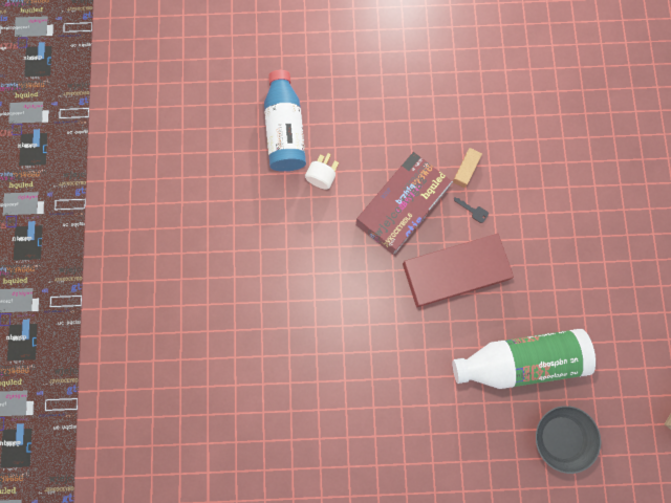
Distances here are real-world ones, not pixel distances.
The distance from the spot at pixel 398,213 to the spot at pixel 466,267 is 4.5 inches.
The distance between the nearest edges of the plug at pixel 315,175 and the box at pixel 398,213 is 2.3 inches.
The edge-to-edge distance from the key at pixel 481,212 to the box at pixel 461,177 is 0.7 inches.
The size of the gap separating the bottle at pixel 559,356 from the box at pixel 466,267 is 2.8 inches.
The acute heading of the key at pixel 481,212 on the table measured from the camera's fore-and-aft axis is 54 deg.
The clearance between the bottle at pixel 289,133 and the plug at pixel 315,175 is 0.2 inches.
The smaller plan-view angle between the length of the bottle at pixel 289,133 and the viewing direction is 5 deg.
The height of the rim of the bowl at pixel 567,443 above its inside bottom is 0.8 inches.
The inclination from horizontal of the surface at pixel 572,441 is 0 deg.
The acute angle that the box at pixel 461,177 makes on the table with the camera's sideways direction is 63 deg.
